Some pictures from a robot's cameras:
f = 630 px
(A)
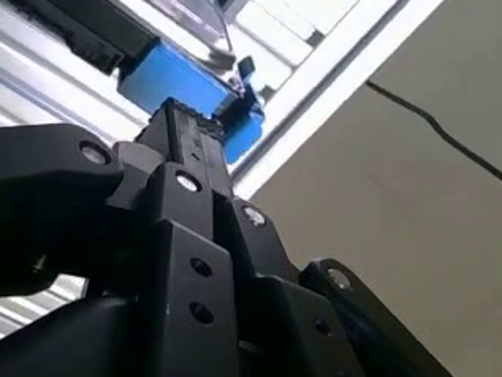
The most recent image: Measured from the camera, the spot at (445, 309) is 1.59m away.
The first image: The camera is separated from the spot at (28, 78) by 0.33m.
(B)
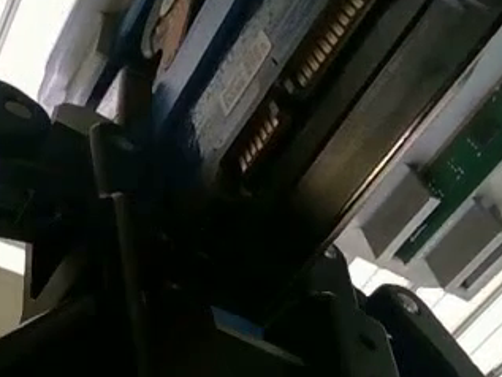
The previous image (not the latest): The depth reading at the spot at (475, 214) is 1.42m.
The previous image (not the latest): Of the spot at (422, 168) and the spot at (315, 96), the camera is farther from the spot at (422, 168).
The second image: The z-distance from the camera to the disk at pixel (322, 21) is 0.10m.
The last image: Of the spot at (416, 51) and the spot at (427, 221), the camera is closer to the spot at (416, 51).
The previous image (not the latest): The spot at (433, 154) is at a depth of 1.32m.
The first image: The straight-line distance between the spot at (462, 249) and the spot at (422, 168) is 0.26m.
